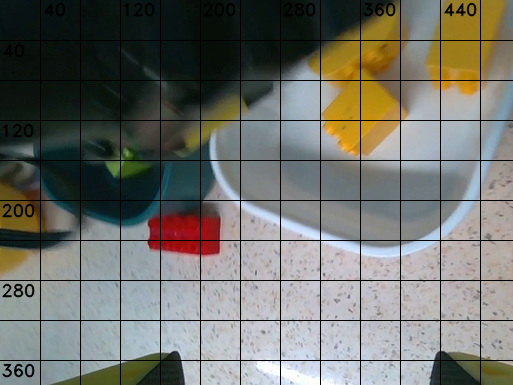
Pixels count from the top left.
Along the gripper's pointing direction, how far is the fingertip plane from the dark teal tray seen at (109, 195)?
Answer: Measured along the approach axis, the fingertips are short of the dark teal tray seen at (109, 195) by 26.3 centimeters.
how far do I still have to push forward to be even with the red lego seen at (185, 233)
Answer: Depth-wise, along the approach, the red lego seen at (185, 233) lies in front of the fingers by 20.9 centimeters.
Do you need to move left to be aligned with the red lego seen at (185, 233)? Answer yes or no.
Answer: yes
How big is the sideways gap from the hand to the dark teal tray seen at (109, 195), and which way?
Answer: The lateral shift required before the jaws line up with the dark teal tray seen at (109, 195) is 18.5 centimeters left.
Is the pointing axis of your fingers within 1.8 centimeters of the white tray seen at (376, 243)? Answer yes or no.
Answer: no
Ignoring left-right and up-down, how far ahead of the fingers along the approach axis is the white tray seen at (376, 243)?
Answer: The along-axis distance from the fingertips to the white tray seen at (376, 243) works out to 10.5 centimeters.
